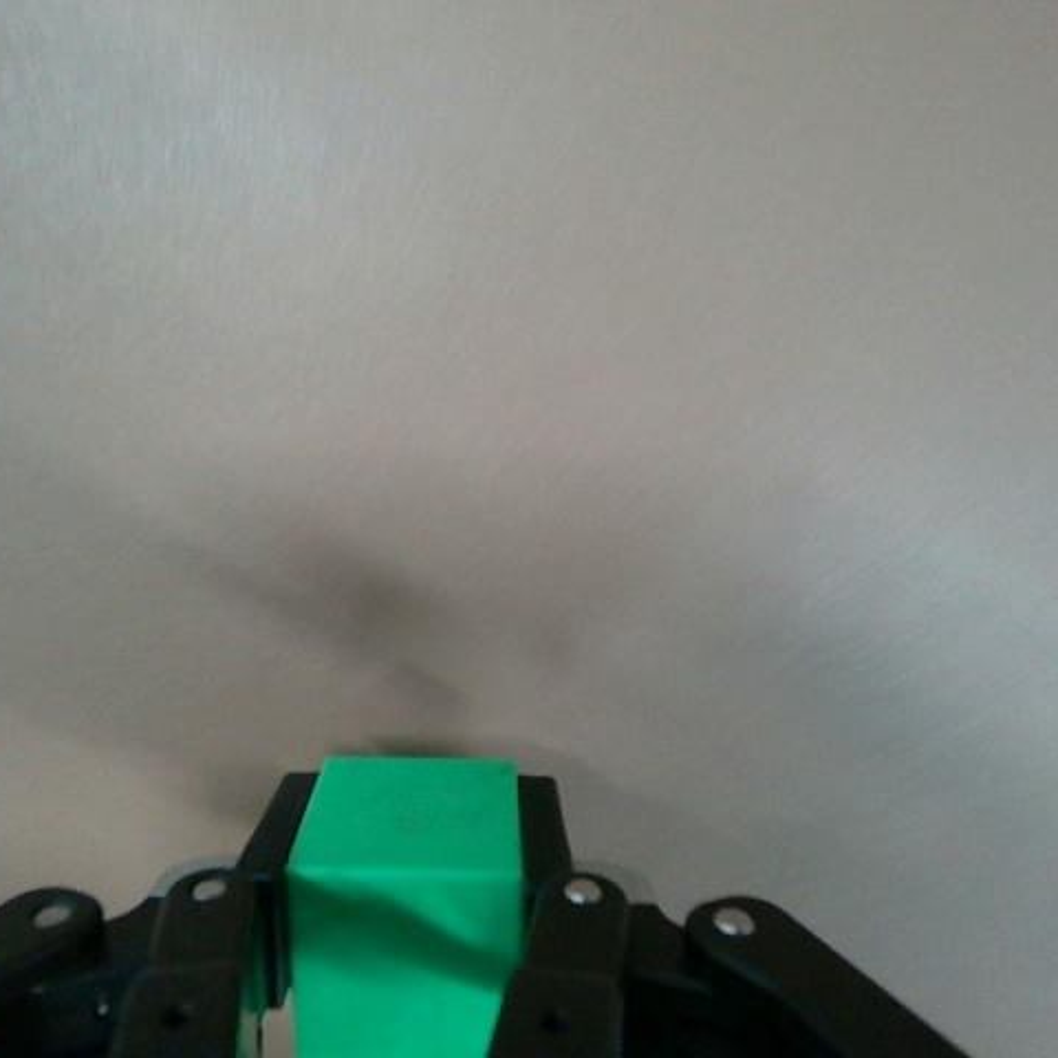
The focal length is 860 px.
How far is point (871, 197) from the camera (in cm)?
14.3
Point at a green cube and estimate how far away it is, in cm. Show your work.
Position in the image: (408, 849)
Endpoints: (289, 908), (521, 908)
Size in pixels = 521 - 289 = 232 px
True size ~ 3.4 cm
Distance from the camera = focal length * true size / size in pixels = 860 * 3.4 / 232 = 12.6 cm
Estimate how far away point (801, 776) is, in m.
0.17
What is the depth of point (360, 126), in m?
0.14
